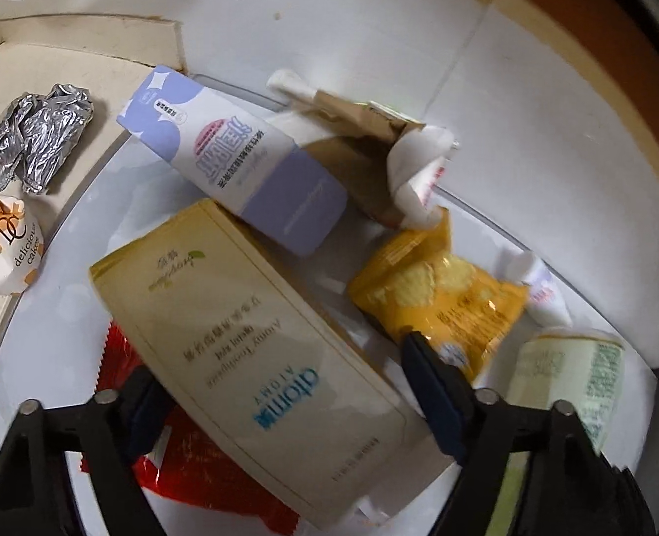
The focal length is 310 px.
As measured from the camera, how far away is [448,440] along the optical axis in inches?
2.79

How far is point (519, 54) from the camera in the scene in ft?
0.277

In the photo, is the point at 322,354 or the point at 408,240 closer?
the point at 322,354

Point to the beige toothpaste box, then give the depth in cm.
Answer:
(253, 344), 8.1 cm

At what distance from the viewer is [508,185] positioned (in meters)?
0.149

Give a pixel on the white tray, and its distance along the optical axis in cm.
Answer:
[60, 254], 11.0 cm

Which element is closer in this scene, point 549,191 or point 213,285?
point 213,285

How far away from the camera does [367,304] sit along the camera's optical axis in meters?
0.130

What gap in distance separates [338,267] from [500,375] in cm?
11.3

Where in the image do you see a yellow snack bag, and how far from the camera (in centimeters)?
[446,294], 12.2 centimeters

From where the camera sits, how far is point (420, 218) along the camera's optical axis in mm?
128

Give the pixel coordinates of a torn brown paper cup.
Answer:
[347,145]

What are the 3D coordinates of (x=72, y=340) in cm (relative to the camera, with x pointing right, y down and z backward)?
(-11.9, 3.7, -10.3)

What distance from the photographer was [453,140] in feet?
0.449

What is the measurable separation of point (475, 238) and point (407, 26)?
0.388 ft

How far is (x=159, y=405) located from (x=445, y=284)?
0.114 metres

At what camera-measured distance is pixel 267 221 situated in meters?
0.107

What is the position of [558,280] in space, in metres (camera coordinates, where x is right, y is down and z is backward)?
(0.167, 0.012, -0.176)

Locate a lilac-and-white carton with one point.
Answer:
(233, 160)

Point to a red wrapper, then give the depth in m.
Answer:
[188, 462], 0.096 m

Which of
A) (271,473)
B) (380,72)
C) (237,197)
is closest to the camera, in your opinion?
(271,473)

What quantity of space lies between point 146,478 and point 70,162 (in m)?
0.170

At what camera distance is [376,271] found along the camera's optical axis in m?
0.131
